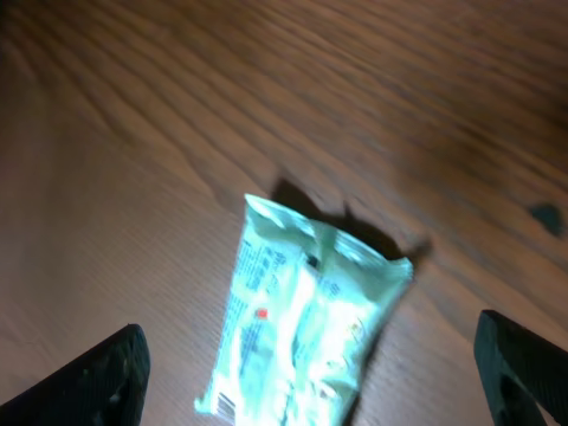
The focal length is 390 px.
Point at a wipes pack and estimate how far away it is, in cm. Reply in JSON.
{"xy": [317, 288], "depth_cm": 16.3}
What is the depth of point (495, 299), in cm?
16.1
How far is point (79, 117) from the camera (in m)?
0.24
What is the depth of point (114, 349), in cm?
8.2
